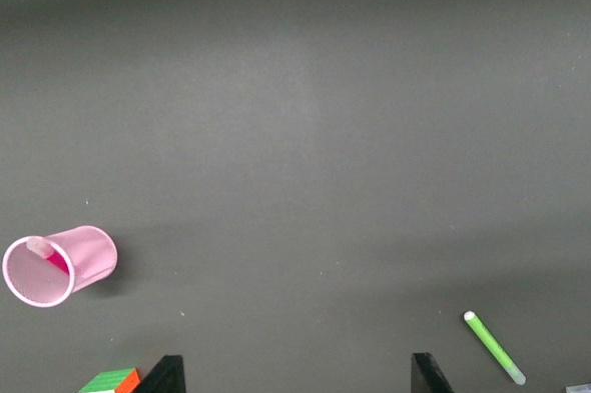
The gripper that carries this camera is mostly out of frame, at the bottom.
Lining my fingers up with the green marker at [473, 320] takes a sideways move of 21.3 centimeters right.
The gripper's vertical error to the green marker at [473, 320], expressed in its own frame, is 8.9 centimeters down.
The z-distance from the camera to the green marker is 52.4 centimeters.
